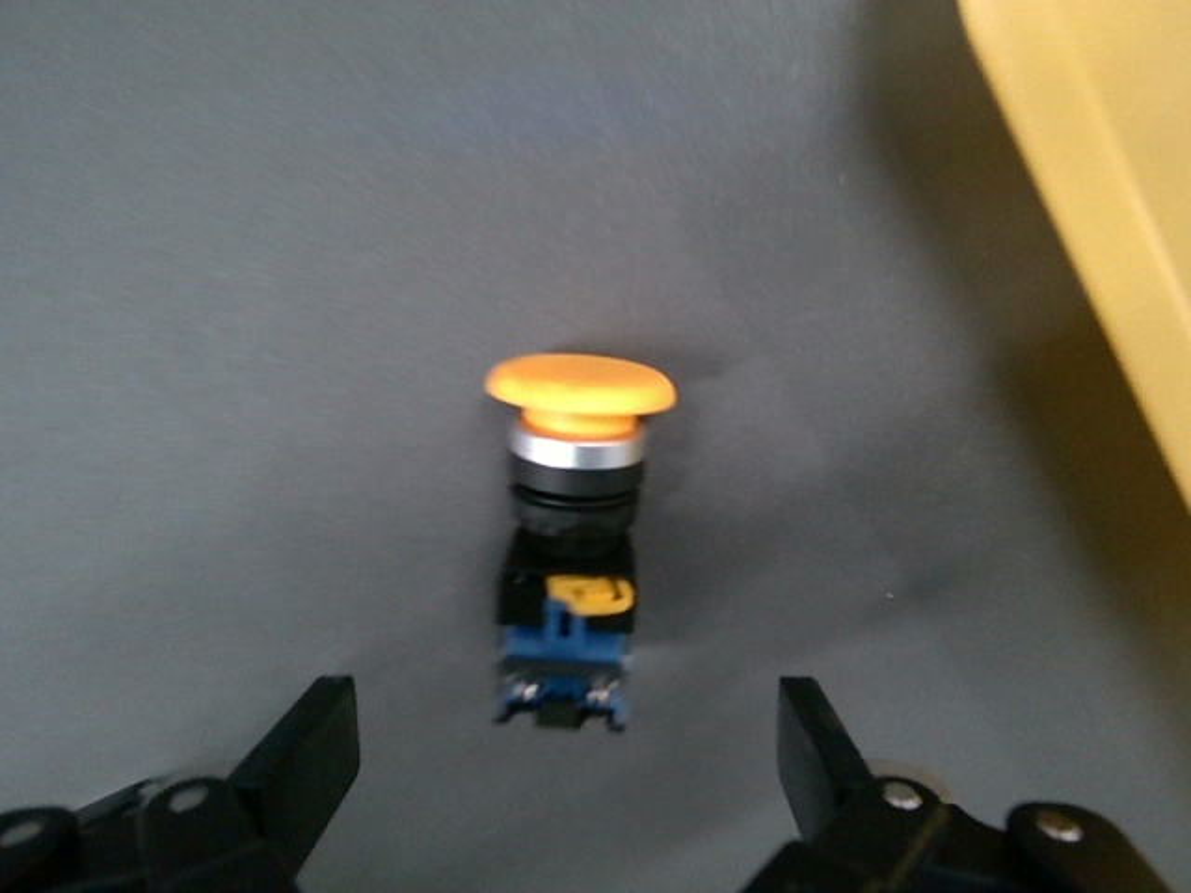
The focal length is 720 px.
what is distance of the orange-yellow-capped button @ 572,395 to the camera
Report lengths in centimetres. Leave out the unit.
14.6

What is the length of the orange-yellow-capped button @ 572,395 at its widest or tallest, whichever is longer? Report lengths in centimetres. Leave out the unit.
3.9

